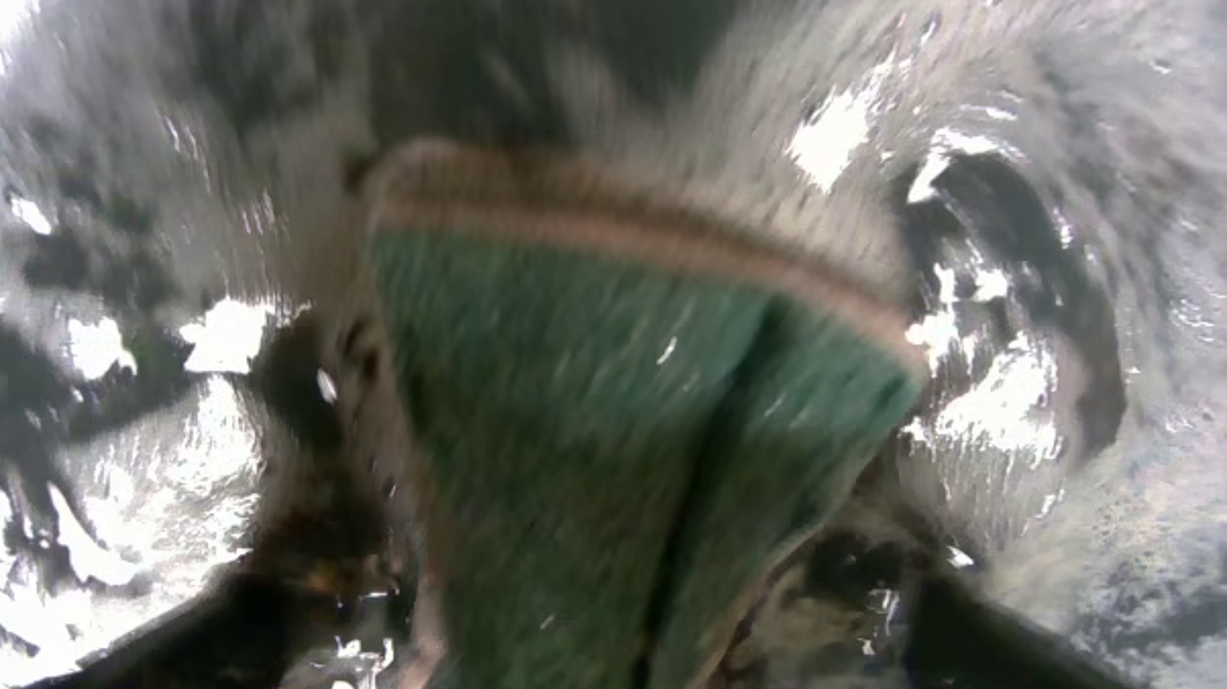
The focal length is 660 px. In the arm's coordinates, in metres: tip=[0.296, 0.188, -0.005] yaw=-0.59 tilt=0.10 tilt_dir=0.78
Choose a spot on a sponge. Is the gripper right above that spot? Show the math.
Sponge: pixel (657, 386)
Going straight down, the gripper lands at: (591, 603)
Gap right in the image: about 0.007 m
Gap up in the image: about 0.036 m
Image right, in the arm's axes = (cos(yaw), sin(yaw)) = (cos(-0.59), sin(-0.59)) = (0.831, -0.556)
Image up, in the arm's axes = (-sin(yaw), cos(yaw)) = (0.556, 0.831)
Move = gap right * image right + gap up * image up = 0.007 * (0.831, -0.556) + 0.036 * (0.556, 0.831) = (0.026, 0.026) m
New position = tip + move = (0.296, 0.188) + (0.026, 0.026) = (0.322, 0.214) m
Distance to move = sqrt(0.026^2 + 0.026^2) = 0.037 m
Lined up (within 0.02 m)? 0.037 >= 0.02, so no
